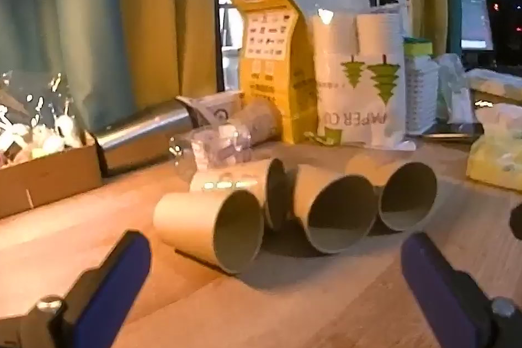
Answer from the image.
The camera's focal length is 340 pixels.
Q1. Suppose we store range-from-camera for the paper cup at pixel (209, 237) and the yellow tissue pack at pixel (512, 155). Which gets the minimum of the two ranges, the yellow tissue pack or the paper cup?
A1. The paper cup

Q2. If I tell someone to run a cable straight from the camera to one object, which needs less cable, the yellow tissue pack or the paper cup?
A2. The paper cup

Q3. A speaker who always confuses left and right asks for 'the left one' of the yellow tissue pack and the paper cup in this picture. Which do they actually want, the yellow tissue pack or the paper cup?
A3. The yellow tissue pack

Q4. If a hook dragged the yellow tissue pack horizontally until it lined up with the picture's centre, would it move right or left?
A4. Left

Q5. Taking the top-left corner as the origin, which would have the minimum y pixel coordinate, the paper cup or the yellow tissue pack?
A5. The yellow tissue pack

